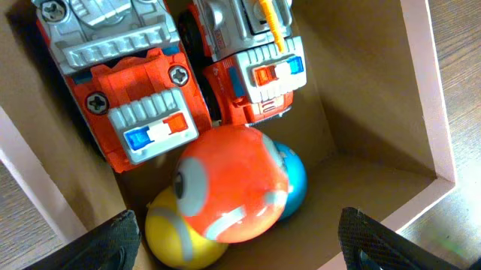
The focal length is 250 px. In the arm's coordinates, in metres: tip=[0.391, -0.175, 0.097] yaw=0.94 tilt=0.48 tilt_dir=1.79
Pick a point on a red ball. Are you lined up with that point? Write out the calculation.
Red ball: pixel (231, 184)
Going straight down, the gripper lands at: (228, 208)
Offset right in the image ≈ 0.002 m
Offset up in the image ≈ 0.010 m
Image right, in the arm's axes = (cos(yaw), sin(yaw)) = (cos(0.94), sin(0.94)) = (0.590, 0.808)
Image up, in the arm's axes = (-sin(yaw), cos(yaw)) = (-0.808, 0.590)
Move = offset right × image right + offset up × image up = 0.002 × (0.590, 0.808) + 0.010 × (-0.808, 0.590) = (-0.007, 0.008) m
Target = tip + move = (0.391, -0.175) + (-0.007, 0.008) = (0.384, -0.167) m
Distance to move = √((-0.007)² + 0.008²) = 0.011 m
Lined up (within 0.02 m)? 0.011 < 0.02, so yes
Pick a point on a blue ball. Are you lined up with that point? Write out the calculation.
Blue ball: pixel (293, 163)
Going straight down, the gripper lands at: (228, 208)
Offset right in the image ≈ 0.060 m
Offset up in the image ≈ 0.006 m
Image right, in the arm's axes = (cos(yaw), sin(yaw)) = (cos(0.94), sin(0.94)) = (0.590, 0.808)
Image up, in the arm's axes = (-sin(yaw), cos(yaw)) = (-0.808, 0.590)
Move = offset right × image right + offset up × image up = 0.060 × (0.590, 0.808) + 0.006 × (-0.808, 0.590) = (0.031, 0.052) m
Target = tip + move = (0.391, -0.175) + (0.031, 0.052) = (0.422, -0.123) m
Distance to move = √(0.031² + 0.052²) = 0.061 m
Lined up (within 0.02 m)? 0.061 ≥ 0.02, so no
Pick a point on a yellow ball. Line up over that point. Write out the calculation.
Yellow ball: pixel (183, 250)
Going straight down, the gripper lands at: (228, 208)
Offset right in the image ≈ -0.016 m
Offset up in the image ≈ -0.044 m
Image right, in the arm's axes = (cos(yaw), sin(yaw)) = (cos(0.94), sin(0.94)) = (0.590, 0.808)
Image up, in the arm's axes = (-sin(yaw), cos(yaw)) = (-0.808, 0.590)
Move = offset right × image right + offset up × image up = -0.016 × (0.590, 0.808) + (-0.044) × (-0.808, 0.590) = (0.026, -0.039) m
Target = tip + move = (0.391, -0.175) + (0.026, -0.039) = (0.417, -0.214) m
Distance to move = √(0.026² + (-0.039)²) = 0.047 m
Already lined up (within 0.02 m)? 0.047 ≥ 0.02, so no
